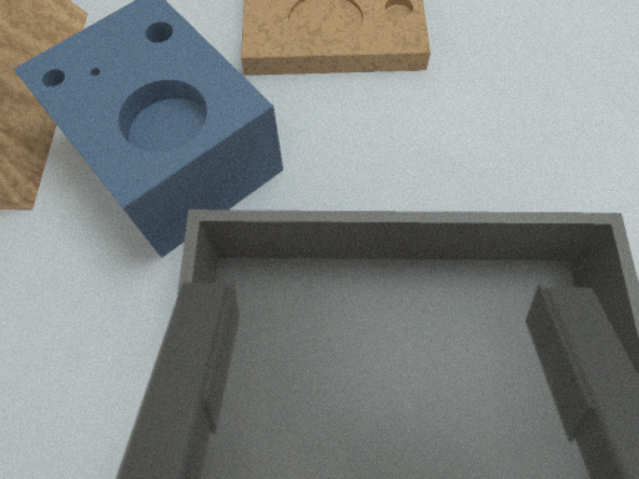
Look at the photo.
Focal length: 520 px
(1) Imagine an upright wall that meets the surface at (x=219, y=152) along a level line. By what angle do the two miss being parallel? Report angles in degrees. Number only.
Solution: 0
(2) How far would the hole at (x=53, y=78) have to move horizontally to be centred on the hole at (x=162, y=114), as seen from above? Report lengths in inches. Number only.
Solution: 2.1
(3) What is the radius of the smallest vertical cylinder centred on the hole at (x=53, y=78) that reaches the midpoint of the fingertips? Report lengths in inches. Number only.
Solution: 7.0
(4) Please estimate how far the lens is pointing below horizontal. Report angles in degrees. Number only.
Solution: 66
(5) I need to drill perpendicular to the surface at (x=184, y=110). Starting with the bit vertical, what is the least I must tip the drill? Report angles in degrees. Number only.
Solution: 0
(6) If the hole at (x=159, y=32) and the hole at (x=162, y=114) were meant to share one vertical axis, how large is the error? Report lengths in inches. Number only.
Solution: 1.8
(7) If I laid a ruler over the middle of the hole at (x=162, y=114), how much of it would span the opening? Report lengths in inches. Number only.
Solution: 1.5
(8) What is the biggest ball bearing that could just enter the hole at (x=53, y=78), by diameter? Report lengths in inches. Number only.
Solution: 0.4
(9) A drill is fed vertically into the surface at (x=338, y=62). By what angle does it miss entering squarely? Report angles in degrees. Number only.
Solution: 90
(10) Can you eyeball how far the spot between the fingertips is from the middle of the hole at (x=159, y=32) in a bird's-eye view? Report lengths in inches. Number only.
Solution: 6.8
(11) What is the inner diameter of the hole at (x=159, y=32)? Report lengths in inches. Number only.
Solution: 0.5
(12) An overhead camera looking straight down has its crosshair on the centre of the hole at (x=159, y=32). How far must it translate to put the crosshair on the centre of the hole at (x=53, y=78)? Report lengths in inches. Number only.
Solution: 2.0
